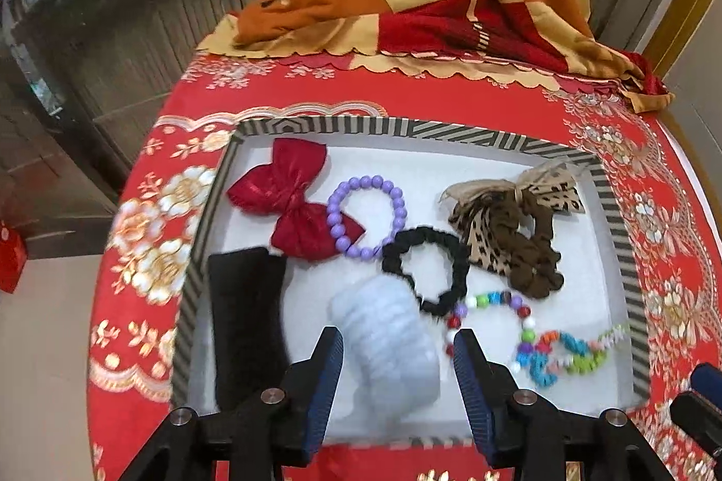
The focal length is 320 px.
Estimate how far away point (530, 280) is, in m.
0.213
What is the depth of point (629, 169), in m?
0.301
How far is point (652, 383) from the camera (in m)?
0.205
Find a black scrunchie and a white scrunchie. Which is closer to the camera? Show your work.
Black scrunchie: at (419, 235), depth ~ 22.2 cm
White scrunchie: at (395, 368), depth ~ 16.4 cm
Compare the depths: 16.4 < 22.2
Closer to the camera: white scrunchie
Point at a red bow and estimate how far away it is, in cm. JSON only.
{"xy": [276, 186], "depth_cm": 21.7}
